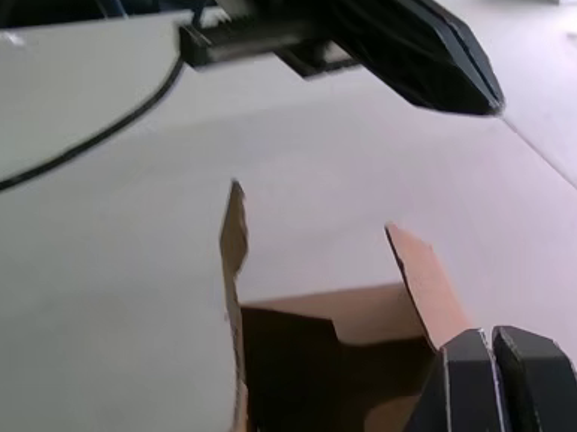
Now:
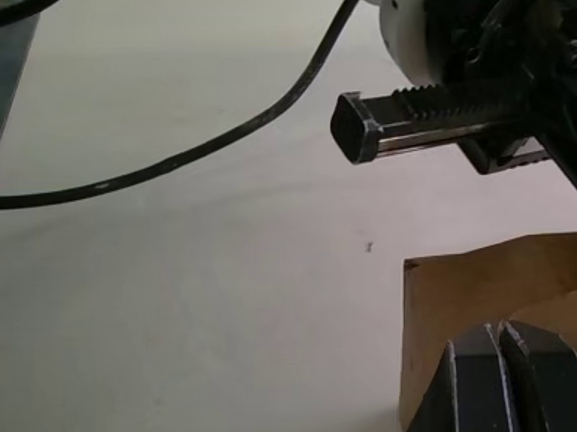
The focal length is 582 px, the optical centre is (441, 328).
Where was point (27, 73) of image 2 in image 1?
out of view
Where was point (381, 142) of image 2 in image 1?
moved
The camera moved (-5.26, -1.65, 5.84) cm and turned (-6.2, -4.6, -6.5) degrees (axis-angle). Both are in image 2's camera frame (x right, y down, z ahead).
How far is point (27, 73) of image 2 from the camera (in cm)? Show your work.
In image 1: out of view, so can't triangulate
Depth: about 29.0 cm
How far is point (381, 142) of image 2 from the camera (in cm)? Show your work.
In image 1: it moved, so can't triangulate
Depth: about 12.8 cm
